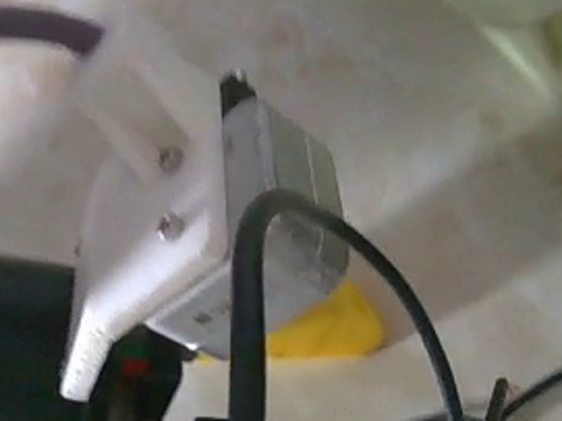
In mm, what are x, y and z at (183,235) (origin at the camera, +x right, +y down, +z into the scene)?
(-18, 5, 153)

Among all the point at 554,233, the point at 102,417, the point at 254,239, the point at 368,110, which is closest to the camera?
the point at 254,239

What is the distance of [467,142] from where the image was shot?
0.286 metres

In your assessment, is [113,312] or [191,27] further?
[191,27]

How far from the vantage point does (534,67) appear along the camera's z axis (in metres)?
0.251

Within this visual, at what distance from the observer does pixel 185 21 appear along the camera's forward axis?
36.0 centimetres

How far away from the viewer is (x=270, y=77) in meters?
0.331

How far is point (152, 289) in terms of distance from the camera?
15.7 centimetres

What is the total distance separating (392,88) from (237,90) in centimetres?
14.3

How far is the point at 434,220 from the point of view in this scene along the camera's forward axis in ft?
0.926

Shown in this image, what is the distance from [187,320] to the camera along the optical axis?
166 millimetres

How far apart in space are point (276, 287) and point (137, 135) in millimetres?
42

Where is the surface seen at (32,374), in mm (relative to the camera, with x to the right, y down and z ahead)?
(-61, 40, 193)

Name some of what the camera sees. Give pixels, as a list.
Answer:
- black cable (245, 374)

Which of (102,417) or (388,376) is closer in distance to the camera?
(102,417)

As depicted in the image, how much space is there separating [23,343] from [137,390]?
0.030 metres

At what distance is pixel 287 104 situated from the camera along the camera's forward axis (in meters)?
0.323
